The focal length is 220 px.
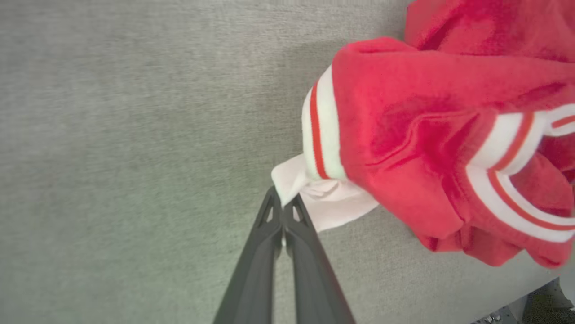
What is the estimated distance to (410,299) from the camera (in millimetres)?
180

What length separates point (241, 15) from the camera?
0.460 ft

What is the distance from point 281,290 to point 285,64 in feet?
0.498

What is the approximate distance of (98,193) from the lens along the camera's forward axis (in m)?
0.125

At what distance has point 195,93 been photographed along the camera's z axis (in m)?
0.135

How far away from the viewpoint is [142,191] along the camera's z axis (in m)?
0.129

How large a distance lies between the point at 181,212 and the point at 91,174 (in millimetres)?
55

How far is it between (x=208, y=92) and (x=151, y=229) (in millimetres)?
90

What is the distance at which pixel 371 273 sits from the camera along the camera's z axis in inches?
6.59

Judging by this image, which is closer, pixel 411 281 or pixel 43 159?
pixel 43 159

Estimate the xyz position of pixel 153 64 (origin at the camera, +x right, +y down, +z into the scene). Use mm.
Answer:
(-80, -54, 131)

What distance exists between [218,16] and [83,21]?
0.080m

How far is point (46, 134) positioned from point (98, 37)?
6.4cm

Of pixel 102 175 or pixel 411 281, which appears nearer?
pixel 102 175

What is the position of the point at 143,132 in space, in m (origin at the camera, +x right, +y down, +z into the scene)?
(-0.085, -0.012, 0.129)

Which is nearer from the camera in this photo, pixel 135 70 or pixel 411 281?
pixel 135 70

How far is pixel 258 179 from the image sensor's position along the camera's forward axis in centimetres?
14.4

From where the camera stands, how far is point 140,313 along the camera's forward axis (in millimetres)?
133

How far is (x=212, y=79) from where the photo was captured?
0.448 feet

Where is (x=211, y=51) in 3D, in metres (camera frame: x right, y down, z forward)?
(-0.048, -0.064, 0.137)

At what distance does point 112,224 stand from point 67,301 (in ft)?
0.196
